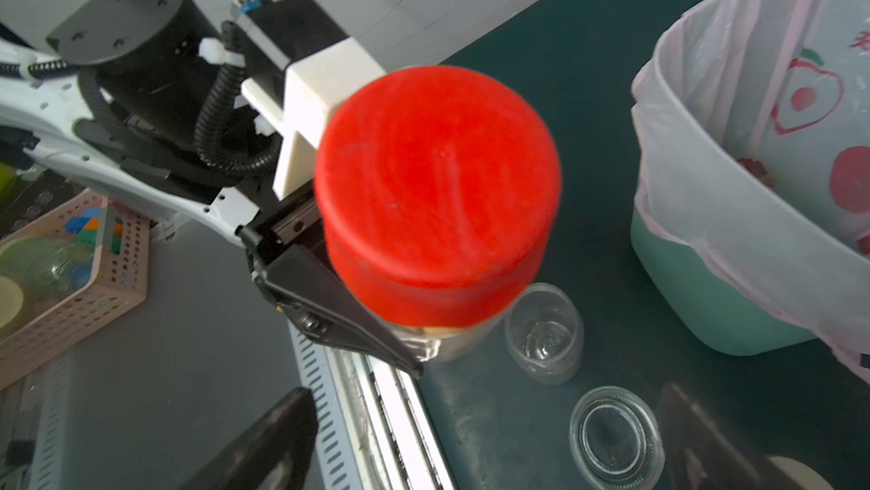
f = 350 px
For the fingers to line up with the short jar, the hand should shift 13 centimeters right.
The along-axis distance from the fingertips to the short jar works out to 16 centimeters.
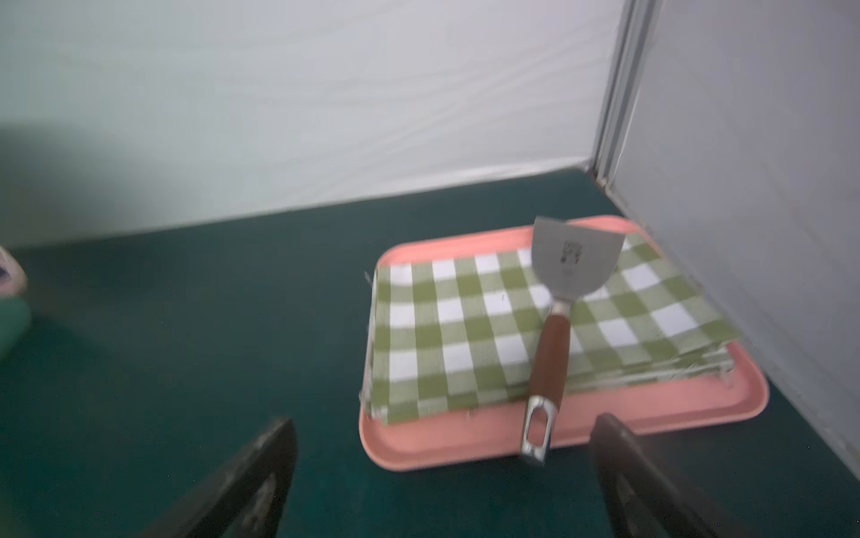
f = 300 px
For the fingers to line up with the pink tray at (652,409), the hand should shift 15 centimeters right.
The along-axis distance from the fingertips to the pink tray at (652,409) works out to 9 centimeters.
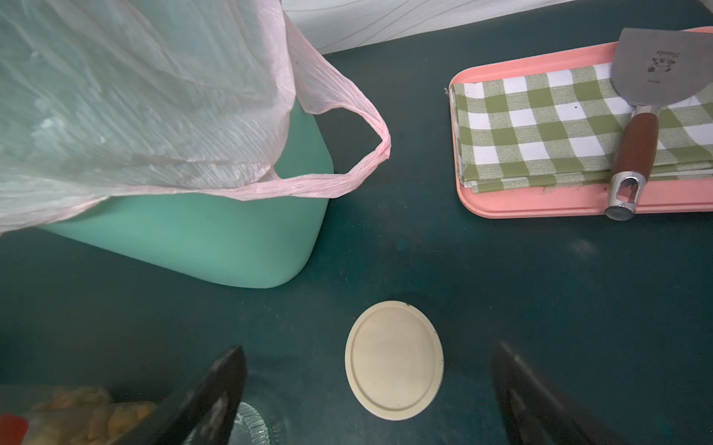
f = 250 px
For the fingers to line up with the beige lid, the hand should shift 2 centimeters right.
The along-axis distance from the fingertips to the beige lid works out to 7 centimeters.
